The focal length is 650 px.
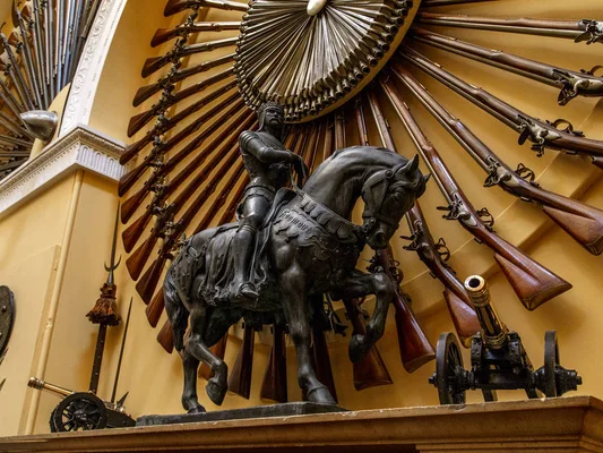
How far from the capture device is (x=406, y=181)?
172cm

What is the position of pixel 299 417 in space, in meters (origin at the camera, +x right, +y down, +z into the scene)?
(0.00, 0.41, 1.38)

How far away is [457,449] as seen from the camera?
112cm

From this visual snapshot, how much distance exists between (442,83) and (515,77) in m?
0.24

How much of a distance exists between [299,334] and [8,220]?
3.03 m

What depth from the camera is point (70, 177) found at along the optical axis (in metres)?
3.63

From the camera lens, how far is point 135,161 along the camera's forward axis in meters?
3.74

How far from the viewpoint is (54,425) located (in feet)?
7.77

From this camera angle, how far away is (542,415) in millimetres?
1008

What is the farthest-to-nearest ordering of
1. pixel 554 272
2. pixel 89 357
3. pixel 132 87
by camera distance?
pixel 132 87 → pixel 89 357 → pixel 554 272

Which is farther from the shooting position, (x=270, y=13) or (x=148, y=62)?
(x=148, y=62)

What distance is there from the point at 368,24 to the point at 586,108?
840mm

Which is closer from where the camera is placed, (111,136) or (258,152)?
(258,152)

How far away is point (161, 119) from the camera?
3278 mm

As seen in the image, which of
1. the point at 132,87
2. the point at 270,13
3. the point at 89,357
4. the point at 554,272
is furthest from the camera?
the point at 132,87

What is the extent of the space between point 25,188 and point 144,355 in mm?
1516

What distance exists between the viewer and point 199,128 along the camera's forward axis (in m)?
3.21

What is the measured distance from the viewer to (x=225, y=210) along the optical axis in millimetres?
2885

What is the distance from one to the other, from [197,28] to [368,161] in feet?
6.22

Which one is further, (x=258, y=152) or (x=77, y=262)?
(x=77, y=262)

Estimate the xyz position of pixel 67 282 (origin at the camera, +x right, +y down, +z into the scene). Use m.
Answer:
(-1.19, 0.28, 3.30)

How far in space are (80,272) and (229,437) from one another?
82.8 inches

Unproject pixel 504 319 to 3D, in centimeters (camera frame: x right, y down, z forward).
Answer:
(60, 28, 190)
